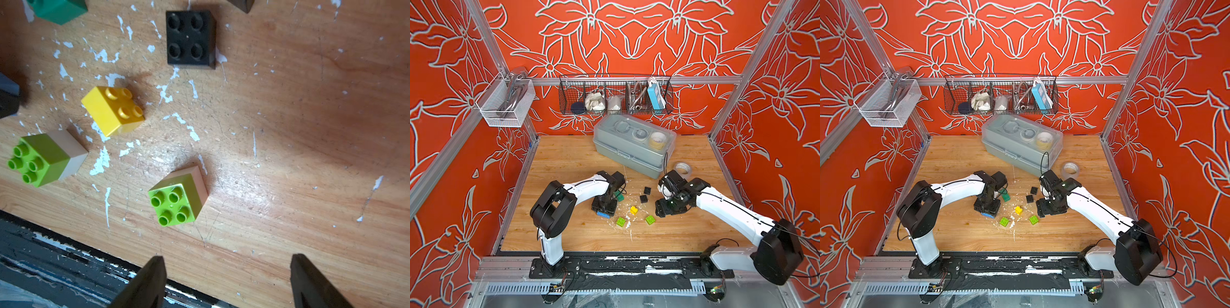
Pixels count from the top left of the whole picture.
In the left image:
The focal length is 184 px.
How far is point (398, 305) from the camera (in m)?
0.178
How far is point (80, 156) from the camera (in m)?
0.186
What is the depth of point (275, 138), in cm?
15.6
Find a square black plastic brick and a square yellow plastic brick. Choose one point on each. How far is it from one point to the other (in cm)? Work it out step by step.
Square black plastic brick: at (191, 38), depth ≈ 12.9 cm
Square yellow plastic brick: at (113, 109), depth ≈ 14.3 cm
Offset across the image ≈ 7.6 cm
Depth offset = 14.3 − 12.9 = 1.4 cm
Straight-line distance = √(offset across the image² + depth offset²) = √(7.6² + 1.4²) = 7.7 cm
